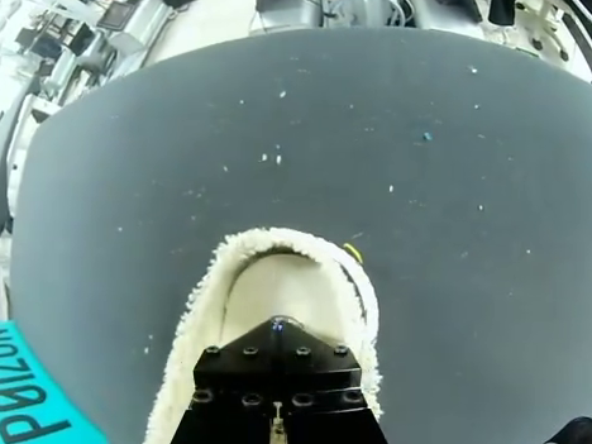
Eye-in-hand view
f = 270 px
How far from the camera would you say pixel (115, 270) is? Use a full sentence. Pixel (115, 270) sits 0.174 m from the camera.
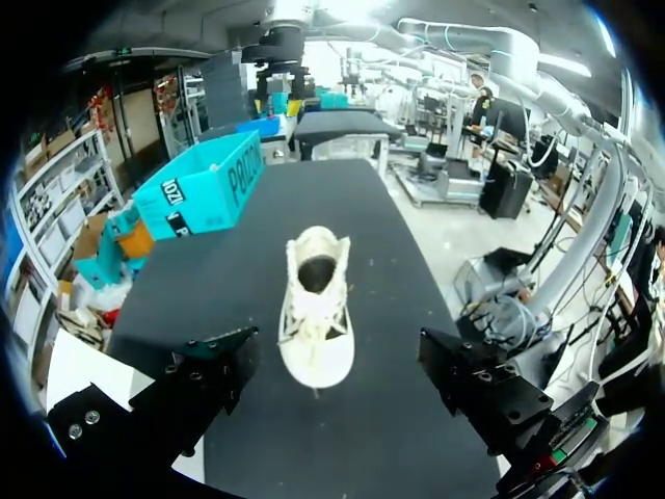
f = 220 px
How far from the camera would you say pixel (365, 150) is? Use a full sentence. Pixel (365, 150) sits 1.407 m from the camera.
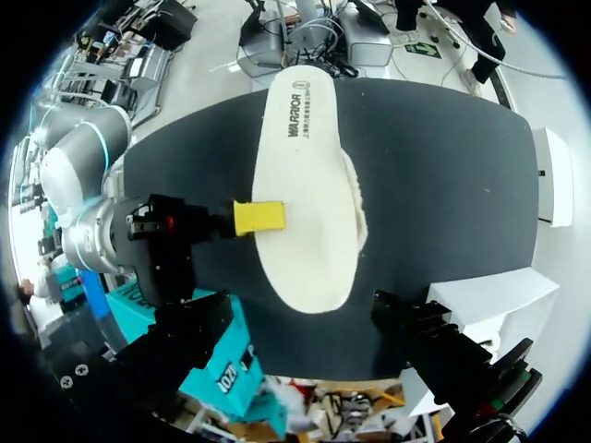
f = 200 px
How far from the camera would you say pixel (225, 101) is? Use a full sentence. Pixel (225, 101) sits 0.313 m from the camera.
